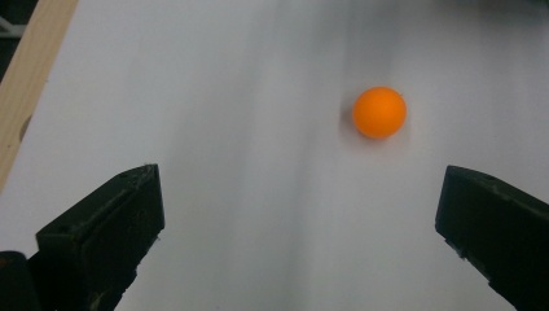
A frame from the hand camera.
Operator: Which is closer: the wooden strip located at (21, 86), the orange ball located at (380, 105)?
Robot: the orange ball
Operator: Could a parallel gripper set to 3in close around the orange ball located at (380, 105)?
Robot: yes
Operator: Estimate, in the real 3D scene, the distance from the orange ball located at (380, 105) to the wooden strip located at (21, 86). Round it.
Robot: about 0.42m
